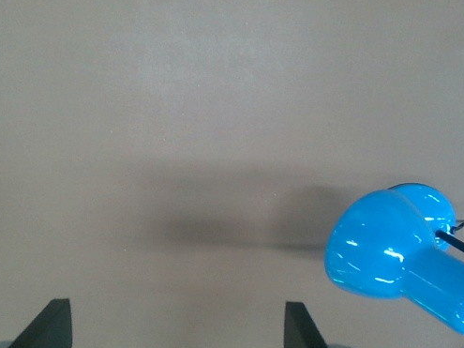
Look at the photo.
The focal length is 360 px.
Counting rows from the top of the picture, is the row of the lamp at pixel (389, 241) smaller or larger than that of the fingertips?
The row number is smaller for the lamp at pixel (389, 241).
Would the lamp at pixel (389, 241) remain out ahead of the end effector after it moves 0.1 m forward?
Yep.
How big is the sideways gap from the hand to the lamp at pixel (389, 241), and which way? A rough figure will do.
My estimate is 0.18 m to the right.
